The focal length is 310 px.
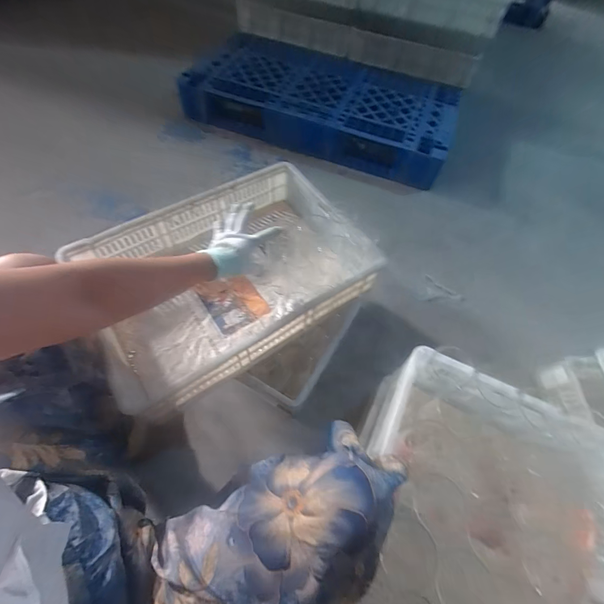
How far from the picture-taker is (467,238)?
1.294 metres

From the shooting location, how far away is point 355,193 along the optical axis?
1.297 meters

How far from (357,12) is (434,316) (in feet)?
4.504

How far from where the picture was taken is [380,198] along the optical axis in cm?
129.7

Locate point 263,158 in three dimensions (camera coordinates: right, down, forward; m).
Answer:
(-0.168, -0.634, 1.378)

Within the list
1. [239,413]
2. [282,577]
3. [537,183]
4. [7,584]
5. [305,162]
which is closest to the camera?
[7,584]

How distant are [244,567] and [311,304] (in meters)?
0.409

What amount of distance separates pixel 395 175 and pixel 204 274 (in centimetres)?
117.1

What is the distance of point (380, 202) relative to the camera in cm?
128.1

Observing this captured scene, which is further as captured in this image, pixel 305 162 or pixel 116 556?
pixel 305 162

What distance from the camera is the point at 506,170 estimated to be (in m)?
1.577

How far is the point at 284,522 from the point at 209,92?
1.594 meters

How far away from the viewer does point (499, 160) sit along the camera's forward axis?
62.32 inches

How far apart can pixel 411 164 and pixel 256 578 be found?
1.397 m

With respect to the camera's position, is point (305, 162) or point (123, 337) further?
point (305, 162)

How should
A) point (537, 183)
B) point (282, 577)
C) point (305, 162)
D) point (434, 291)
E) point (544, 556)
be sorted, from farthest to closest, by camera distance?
point (537, 183) → point (305, 162) → point (434, 291) → point (544, 556) → point (282, 577)

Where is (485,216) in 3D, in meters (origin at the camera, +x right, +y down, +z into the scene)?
(0.817, -0.380, 1.400)

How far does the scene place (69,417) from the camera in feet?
1.483

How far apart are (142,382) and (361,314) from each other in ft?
2.060

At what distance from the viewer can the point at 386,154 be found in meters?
1.330

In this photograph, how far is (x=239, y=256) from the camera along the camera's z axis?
0.550 m

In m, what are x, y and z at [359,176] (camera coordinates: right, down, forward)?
(0.245, -0.539, 1.345)

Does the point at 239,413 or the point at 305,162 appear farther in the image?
the point at 305,162
